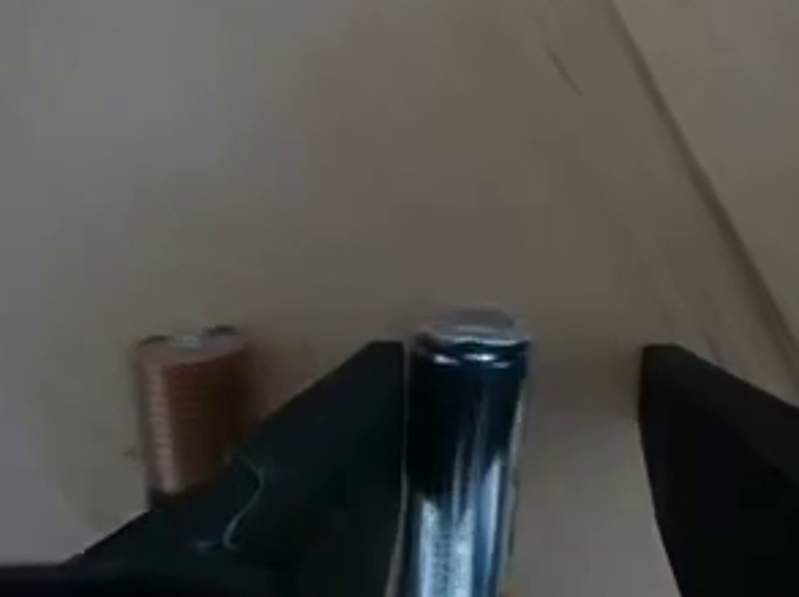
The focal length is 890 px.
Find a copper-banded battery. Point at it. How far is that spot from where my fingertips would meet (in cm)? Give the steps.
Where the fingertips would meet: pixel (528, 370), depth ≈ 10.9 cm
Copper-banded battery: pixel (189, 404), depth ≈ 10.5 cm
Forward = object depth − fingertip depth = 10.5 − 10.9 = -0.4 cm
Right of the fingertips ≈ -4.1 cm
Down from the fingertips ≈ 0.3 cm
Total distance = √(forward² + right² + down²) = √((-0.4)² + (-4.1)² + 0.3²) = 4.1 cm
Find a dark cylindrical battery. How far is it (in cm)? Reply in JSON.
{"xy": [462, 475], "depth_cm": 9.6}
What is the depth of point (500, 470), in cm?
9.8
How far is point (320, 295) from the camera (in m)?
0.106
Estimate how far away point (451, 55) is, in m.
0.101
